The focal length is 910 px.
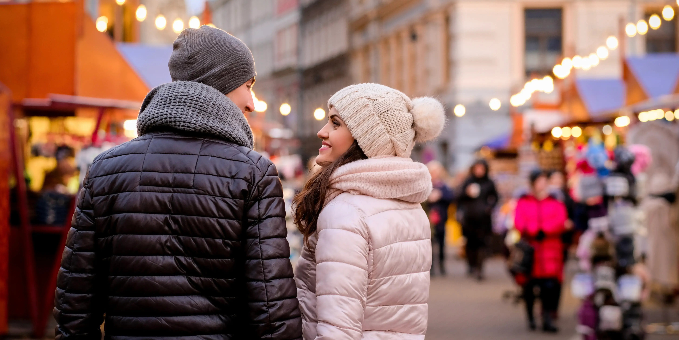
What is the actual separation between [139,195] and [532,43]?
28925mm

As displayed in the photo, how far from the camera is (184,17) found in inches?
815

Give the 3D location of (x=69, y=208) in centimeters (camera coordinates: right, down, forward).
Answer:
(-298, 42, 1008)

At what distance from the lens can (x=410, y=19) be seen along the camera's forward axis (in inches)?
1422

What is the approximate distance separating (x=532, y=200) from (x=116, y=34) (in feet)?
34.6

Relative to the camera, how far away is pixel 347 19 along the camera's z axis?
156ft

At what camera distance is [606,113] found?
49.2 feet

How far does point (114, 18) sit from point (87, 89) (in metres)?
7.66

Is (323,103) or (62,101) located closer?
(62,101)

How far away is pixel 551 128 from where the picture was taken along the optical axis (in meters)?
19.1

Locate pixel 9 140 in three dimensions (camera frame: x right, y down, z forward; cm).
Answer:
(-341, -30, 947)

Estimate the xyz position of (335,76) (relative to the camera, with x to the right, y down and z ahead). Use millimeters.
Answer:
(-200, -5153, 50441)

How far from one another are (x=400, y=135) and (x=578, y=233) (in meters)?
14.0

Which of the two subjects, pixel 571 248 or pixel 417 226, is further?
pixel 571 248

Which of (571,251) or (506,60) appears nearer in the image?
(571,251)

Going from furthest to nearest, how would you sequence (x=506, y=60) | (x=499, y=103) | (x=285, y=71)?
(x=285, y=71)
(x=506, y=60)
(x=499, y=103)

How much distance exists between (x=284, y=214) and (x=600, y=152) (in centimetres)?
699

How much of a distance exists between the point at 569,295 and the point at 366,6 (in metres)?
30.6

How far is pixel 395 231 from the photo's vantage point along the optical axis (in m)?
3.19

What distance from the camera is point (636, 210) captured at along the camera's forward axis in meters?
9.02

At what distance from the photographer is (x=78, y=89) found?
10.7 m

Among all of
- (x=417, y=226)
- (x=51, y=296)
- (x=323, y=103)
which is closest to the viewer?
(x=417, y=226)

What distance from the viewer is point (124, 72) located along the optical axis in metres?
12.7
